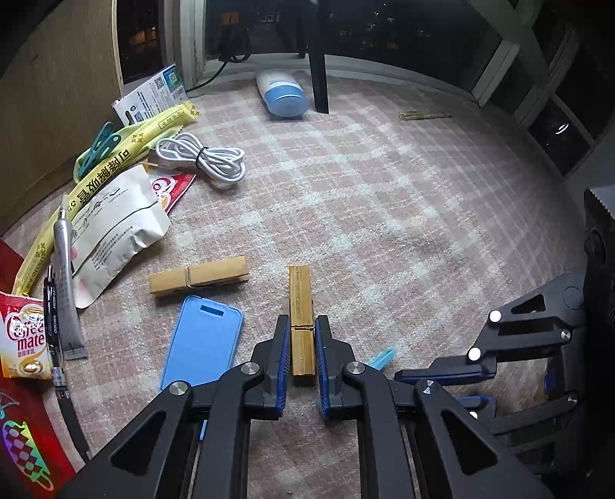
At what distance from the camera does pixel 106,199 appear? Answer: 12 cm
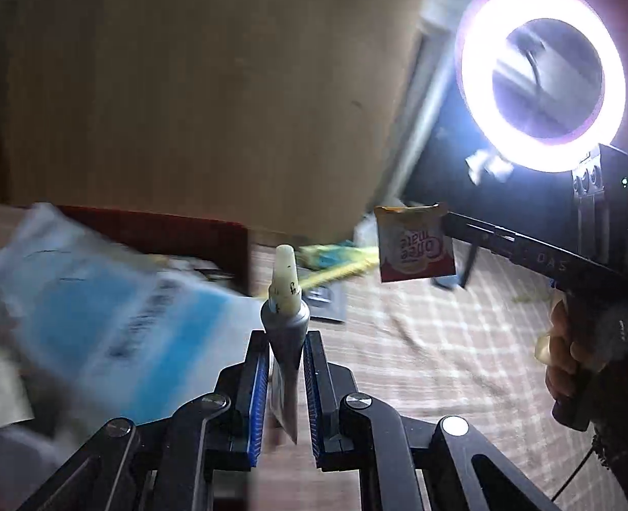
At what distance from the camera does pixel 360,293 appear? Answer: 40 cm
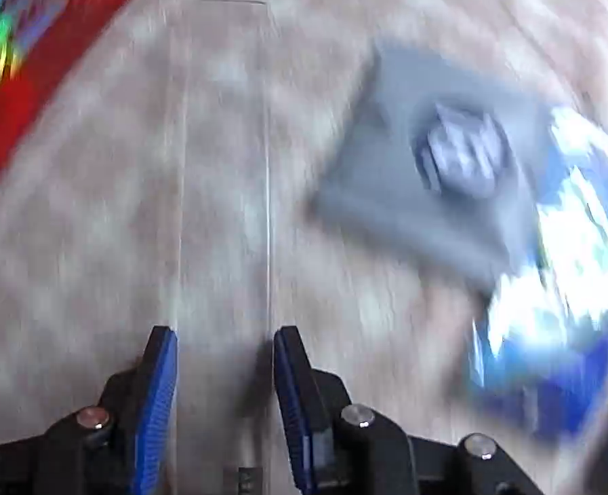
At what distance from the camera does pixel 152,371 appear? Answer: 10 cm
